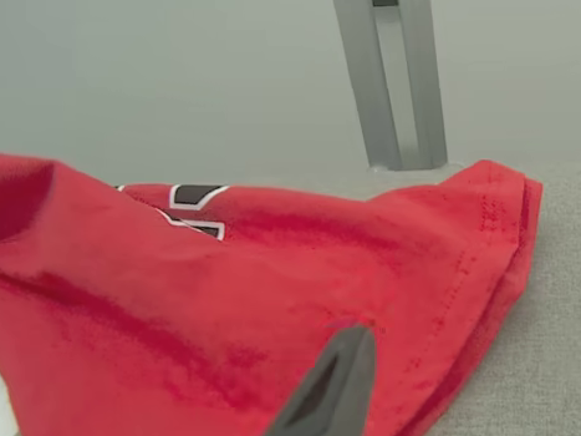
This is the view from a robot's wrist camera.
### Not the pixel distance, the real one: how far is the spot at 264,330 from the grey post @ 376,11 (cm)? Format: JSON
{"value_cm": 51.2}

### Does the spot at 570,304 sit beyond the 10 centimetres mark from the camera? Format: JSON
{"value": true}

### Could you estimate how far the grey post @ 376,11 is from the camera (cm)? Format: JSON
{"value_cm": 66.3}

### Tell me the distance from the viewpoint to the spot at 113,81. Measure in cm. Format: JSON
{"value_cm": 79.6}

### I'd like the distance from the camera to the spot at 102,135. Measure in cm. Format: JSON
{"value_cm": 83.8}

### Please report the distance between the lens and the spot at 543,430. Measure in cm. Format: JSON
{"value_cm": 18.5}

